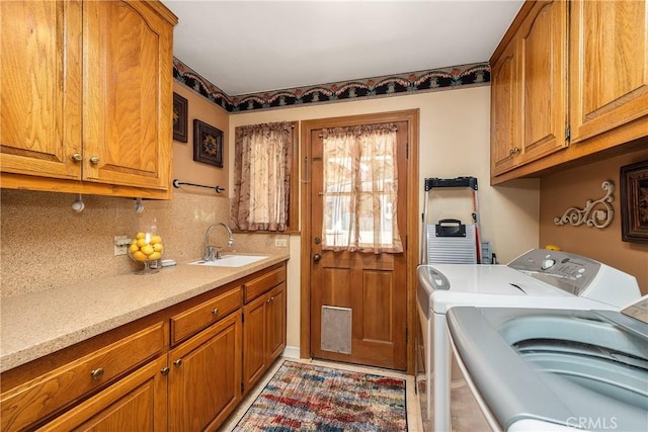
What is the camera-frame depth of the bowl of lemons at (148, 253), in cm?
153.3
